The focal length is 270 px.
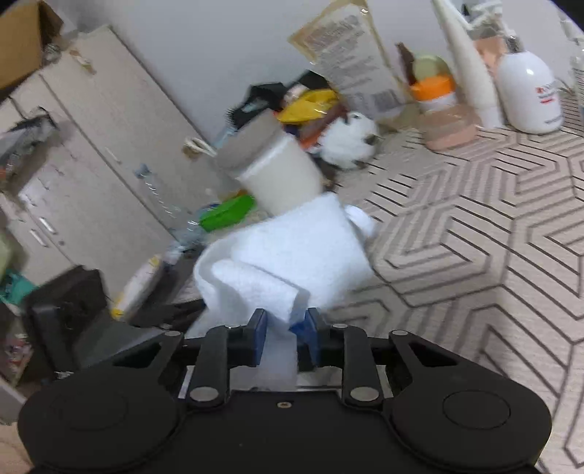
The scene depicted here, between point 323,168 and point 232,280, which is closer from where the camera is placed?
point 232,280

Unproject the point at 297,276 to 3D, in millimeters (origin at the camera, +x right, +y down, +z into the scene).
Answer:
(8, 13, 166)

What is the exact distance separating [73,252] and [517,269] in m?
1.160

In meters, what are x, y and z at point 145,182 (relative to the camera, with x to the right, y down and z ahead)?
(-0.289, -0.152, 0.503)

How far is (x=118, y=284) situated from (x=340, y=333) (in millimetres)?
1064

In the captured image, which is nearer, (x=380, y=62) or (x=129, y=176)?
(x=380, y=62)

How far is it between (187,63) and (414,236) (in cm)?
98.7

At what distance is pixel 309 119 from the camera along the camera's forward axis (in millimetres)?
417

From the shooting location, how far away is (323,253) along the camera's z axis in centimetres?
17.1

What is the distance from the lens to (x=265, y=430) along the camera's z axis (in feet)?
0.154

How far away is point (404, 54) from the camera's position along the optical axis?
32.2 cm

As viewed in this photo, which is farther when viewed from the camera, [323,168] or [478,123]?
[323,168]

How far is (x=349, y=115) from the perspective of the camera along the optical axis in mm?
324

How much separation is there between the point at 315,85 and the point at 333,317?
1.548 feet

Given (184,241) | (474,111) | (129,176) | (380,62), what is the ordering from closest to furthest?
(474,111)
(380,62)
(184,241)
(129,176)

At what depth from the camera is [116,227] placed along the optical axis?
0.903 metres

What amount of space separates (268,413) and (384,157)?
0.357m

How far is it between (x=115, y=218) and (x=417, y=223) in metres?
1.027

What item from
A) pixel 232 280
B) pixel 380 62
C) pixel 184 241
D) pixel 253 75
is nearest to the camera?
pixel 232 280

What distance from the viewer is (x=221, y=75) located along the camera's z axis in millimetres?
745

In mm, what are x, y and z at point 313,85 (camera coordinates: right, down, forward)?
(61, -341, 470)

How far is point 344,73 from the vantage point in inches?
13.66

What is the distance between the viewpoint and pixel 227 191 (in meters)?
0.610
